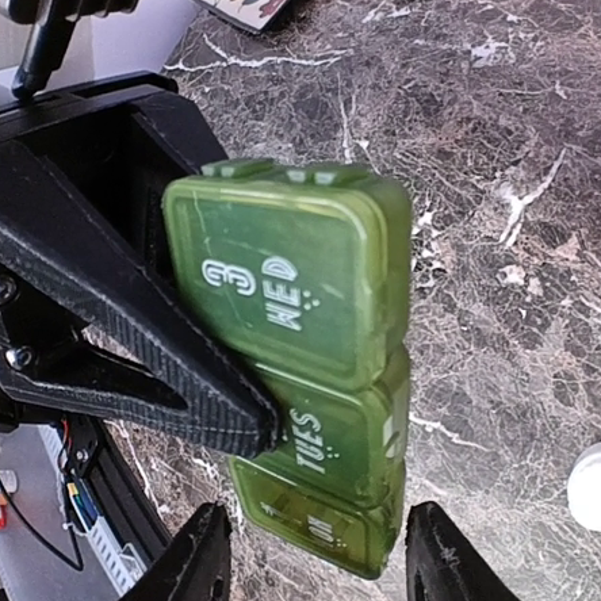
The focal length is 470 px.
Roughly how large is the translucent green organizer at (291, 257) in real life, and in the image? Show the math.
Physical size ≈ 3.1 cm
Edge pixels: (282, 370), (289, 167)
Apparent size = √((289 − 282)² + (370 − 167)²) = 203 px
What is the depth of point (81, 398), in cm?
9.5
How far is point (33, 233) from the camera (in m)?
0.071
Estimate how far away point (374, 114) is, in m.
0.322
